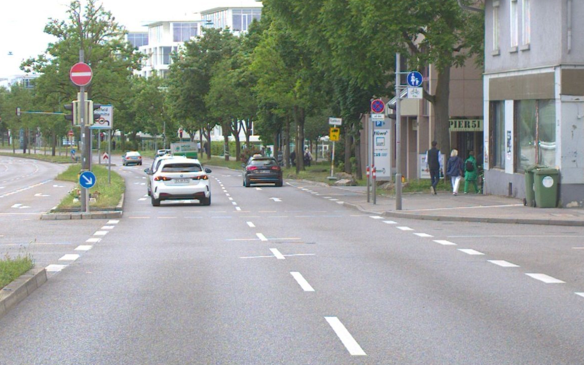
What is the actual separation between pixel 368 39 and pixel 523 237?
2906cm

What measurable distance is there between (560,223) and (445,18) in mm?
26457

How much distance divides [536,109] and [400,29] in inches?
420

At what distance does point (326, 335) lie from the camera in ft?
48.2

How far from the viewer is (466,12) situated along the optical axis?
61353 mm

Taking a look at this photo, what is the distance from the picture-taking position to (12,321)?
593 inches

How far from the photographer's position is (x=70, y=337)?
14.1 m

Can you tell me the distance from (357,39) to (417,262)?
119ft

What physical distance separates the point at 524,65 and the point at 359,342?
37.7 meters

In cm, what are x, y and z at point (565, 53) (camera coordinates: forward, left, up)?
(4543, -716, 336)

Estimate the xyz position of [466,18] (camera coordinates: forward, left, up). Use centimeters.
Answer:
(6172, -624, 582)

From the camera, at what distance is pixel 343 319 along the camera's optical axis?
16067 mm

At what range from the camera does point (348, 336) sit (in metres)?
14.6

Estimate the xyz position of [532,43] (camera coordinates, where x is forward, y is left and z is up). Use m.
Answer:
(50.56, -7.00, 4.04)

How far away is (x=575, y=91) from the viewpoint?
44.0 m

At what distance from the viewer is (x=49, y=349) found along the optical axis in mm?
13296

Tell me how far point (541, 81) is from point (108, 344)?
3583 centimetres

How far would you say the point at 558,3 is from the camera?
152ft
